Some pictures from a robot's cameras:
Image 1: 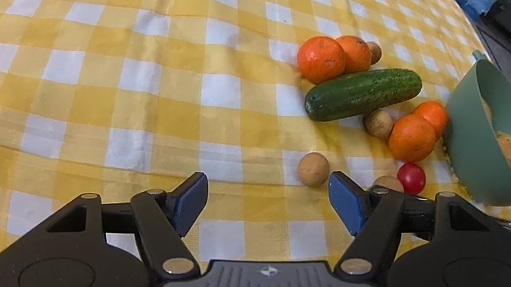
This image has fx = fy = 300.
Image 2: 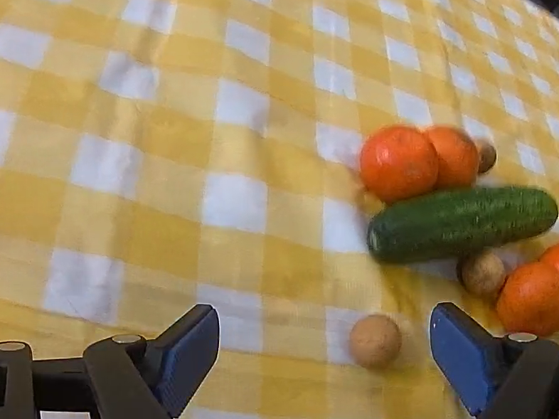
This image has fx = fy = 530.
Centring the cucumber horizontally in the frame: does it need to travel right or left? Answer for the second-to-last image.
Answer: left
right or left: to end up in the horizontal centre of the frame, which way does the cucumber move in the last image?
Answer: left
